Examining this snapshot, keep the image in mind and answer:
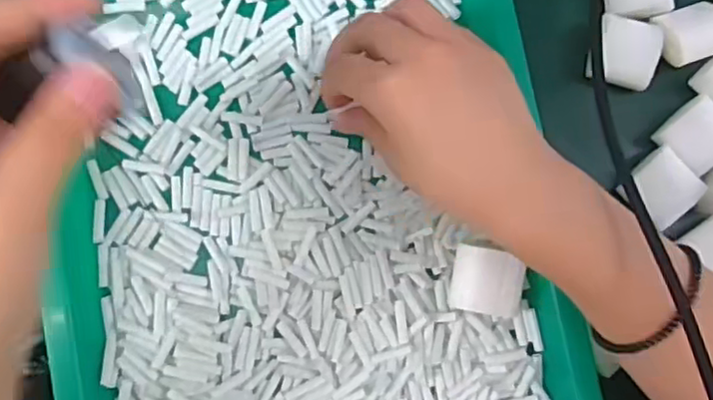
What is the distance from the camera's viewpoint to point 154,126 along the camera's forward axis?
13.74 inches

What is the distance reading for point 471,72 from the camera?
27.0 cm

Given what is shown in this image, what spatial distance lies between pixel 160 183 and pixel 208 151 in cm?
3.1

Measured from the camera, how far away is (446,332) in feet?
1.112

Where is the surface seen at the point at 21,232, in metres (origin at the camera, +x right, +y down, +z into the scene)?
(-0.104, 0.010, 0.202)

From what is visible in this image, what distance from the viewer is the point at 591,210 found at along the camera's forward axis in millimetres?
271

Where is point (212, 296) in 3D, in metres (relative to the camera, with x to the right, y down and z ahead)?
(-0.076, 0.051, 0.338)

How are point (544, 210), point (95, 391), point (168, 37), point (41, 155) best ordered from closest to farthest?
point (41, 155) < point (544, 210) < point (95, 391) < point (168, 37)

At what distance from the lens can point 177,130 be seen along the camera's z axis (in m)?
0.349

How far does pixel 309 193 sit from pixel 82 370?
0.143 meters

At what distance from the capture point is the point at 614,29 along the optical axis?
1.157 feet

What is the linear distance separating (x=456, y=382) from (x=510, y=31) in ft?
0.618

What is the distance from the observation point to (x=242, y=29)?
1.172 ft

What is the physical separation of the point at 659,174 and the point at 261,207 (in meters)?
0.220

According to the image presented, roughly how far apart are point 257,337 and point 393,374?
0.074 meters

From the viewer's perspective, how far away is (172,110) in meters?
0.352

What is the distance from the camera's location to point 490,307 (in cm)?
32.4

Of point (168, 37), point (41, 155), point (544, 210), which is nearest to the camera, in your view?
point (41, 155)

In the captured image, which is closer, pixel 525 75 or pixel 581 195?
pixel 581 195

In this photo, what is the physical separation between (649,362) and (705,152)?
12.6cm

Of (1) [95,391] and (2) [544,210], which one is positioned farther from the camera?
(1) [95,391]

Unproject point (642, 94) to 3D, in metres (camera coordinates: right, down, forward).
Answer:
(0.165, -0.061, 0.364)

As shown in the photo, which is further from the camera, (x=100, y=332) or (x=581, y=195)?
(x=100, y=332)
